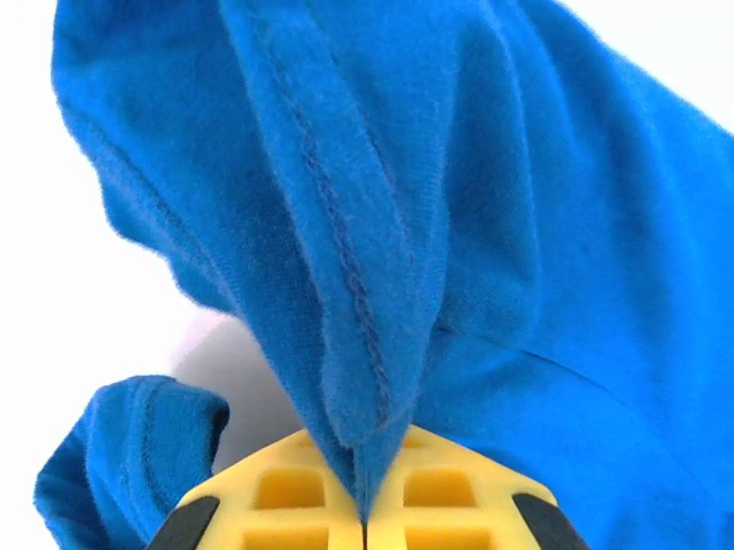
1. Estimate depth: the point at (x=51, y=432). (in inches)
7.2 inches
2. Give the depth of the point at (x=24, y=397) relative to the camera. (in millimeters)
182 millimeters
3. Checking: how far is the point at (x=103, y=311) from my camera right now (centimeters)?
17.4 centimeters
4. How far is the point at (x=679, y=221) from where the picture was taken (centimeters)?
12.8 centimeters
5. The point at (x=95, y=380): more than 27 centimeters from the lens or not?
No
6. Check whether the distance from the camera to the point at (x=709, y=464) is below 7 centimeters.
No
